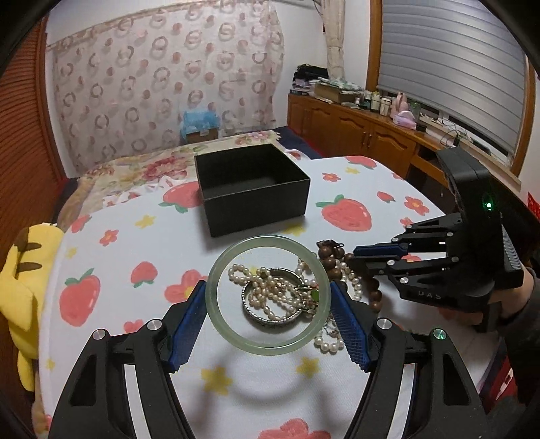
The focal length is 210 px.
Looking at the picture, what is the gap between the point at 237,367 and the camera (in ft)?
0.461

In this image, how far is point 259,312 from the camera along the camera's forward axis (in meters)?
0.180

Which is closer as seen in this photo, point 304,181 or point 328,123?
point 304,181

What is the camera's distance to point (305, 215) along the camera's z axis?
0.280 m

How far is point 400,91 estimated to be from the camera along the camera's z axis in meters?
1.227

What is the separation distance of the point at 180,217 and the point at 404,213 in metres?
0.351

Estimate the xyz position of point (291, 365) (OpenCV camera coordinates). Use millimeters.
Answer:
(18, 111, 143)

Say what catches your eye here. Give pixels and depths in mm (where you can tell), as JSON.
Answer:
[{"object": "pale green translucent jade bangle", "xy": [268, 295]}, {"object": "strawberry-print tablecloth", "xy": [338, 189], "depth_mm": 333}, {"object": "open black cardboard box", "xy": [253, 189]}]

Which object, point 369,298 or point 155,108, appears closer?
point 369,298

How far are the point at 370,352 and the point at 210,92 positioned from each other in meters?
2.174

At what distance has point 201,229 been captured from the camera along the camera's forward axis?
25.6 cm

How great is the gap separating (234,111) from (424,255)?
6.919 ft

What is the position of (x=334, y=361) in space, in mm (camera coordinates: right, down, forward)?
(54, 111, 144)

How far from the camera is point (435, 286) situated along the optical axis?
0.117 metres

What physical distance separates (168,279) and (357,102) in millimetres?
1910

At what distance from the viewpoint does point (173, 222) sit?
0.265 m

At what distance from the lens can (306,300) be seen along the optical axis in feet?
0.574

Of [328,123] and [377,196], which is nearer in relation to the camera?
[377,196]
